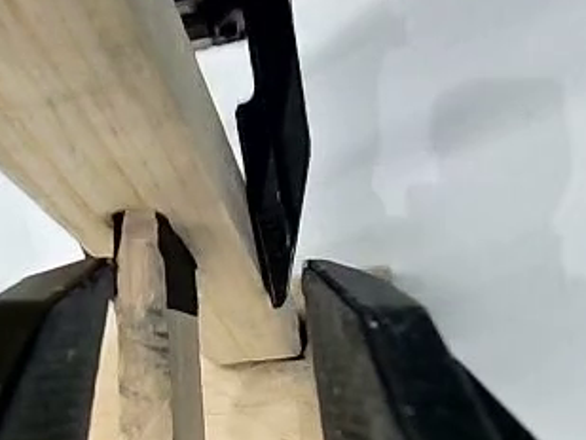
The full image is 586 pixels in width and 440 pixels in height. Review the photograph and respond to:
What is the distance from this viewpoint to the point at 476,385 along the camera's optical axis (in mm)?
66

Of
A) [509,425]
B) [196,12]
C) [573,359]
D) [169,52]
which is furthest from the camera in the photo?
[573,359]

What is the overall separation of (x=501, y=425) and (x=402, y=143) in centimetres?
20.0

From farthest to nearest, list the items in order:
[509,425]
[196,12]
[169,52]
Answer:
[196,12] > [169,52] > [509,425]

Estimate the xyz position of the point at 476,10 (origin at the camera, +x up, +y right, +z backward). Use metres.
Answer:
(0.090, 0.078, -0.264)

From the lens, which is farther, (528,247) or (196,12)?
(528,247)

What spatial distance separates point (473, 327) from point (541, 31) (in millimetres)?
125

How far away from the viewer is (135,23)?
7.9 centimetres

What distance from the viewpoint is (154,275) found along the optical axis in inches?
4.19

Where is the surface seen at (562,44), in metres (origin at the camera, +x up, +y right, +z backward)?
(0.069, 0.106, -0.249)

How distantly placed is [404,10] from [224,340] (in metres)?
0.18

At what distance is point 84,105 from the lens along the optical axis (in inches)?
3.49

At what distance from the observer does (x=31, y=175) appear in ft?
0.33

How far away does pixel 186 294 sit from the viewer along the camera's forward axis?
11.8cm

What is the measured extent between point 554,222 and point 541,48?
7.4 cm

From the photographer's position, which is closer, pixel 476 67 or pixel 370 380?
pixel 370 380

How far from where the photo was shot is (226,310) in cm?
15.9

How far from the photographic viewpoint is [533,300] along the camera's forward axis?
222 millimetres

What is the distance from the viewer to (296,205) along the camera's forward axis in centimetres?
15.1

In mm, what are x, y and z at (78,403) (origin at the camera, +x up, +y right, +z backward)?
(-26, -30, -77)

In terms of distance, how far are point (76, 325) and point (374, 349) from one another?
0.04 meters

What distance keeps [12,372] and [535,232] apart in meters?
0.21
